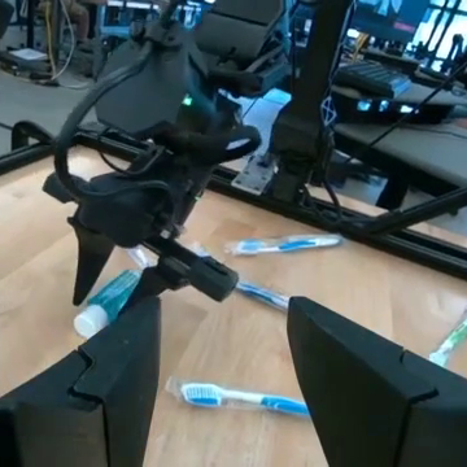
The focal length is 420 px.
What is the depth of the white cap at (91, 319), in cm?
34.4
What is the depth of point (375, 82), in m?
1.067
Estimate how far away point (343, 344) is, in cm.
7.7
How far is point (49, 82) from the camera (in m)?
4.126
